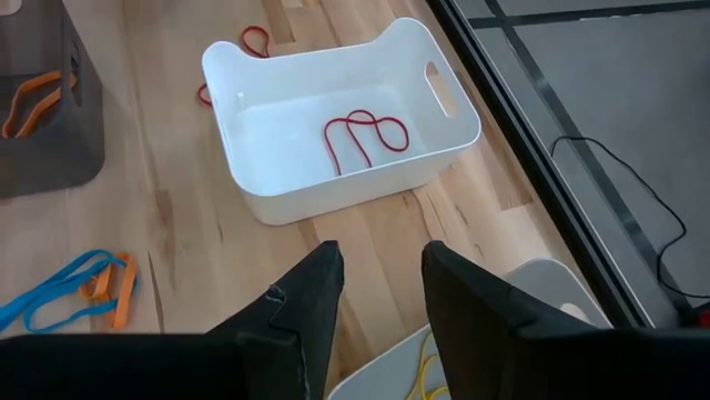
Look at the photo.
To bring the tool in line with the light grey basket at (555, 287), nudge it right.
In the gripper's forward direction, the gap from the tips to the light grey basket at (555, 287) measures 5 inches.
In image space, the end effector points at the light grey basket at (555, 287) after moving down.
